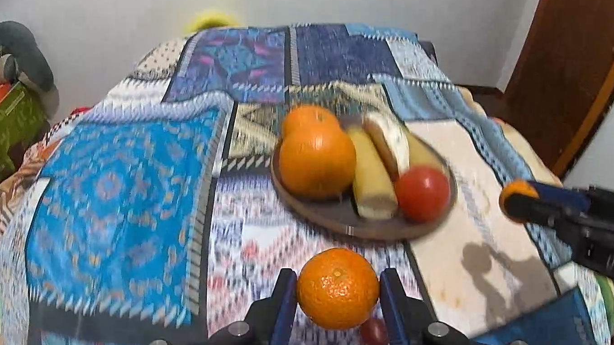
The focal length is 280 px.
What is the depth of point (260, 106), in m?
0.36
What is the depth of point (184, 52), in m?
0.38
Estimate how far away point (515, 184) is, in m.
0.18
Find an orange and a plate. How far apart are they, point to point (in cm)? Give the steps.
Orange: at (338, 286), depth ≈ 10.6 cm
Plate: at (333, 215), depth ≈ 23.9 cm
Offset in the image plane ≈ 2.4 cm
Depth offset = 23.9 - 10.6 = 13.3 cm
Distance = √(offset in the image plane² + depth offset²) = √(2.4² + 13.3²) = 13.5 cm
